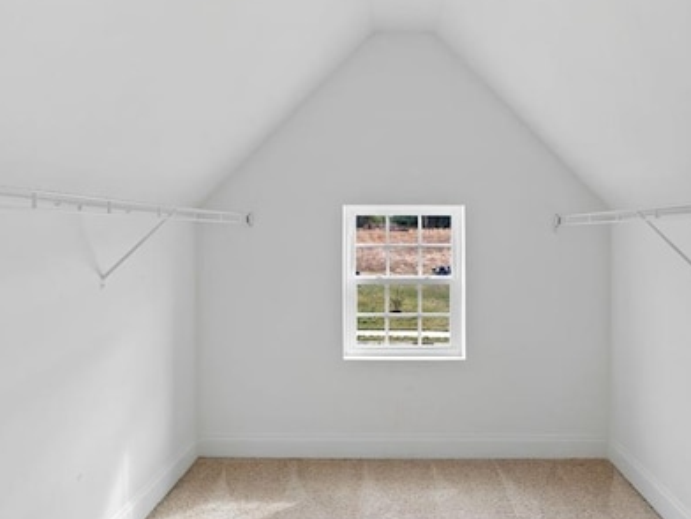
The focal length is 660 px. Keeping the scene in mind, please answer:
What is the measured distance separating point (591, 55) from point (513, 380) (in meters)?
2.44

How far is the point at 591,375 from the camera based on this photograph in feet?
13.9

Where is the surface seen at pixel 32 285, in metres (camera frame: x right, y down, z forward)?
(-1.14, 0.09, 2.53)

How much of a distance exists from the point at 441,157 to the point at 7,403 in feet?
9.23

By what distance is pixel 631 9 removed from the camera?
196 cm

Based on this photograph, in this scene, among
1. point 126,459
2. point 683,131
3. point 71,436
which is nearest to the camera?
point 683,131

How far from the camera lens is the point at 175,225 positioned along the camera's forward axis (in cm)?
402

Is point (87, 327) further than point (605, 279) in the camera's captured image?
No

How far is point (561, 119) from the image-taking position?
11.0ft

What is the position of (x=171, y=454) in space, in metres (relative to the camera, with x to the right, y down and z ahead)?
(-1.00, 1.13, 4.02)

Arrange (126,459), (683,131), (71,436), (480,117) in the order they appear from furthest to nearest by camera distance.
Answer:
(480,117) > (126,459) > (71,436) > (683,131)

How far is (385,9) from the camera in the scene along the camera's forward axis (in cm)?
369

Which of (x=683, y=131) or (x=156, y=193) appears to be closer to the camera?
(x=683, y=131)

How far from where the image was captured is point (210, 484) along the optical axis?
4009mm

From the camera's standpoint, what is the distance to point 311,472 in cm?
416

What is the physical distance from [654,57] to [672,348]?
174 cm

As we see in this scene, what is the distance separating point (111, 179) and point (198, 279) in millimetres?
1683

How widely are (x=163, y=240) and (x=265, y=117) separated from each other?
917mm

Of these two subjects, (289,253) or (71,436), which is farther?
(289,253)

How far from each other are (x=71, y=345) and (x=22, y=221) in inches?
24.0

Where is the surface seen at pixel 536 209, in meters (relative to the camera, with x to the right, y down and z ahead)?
(1.26, -0.33, 4.21)

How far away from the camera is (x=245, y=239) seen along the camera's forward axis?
14.4 feet

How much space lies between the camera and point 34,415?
8.38 feet
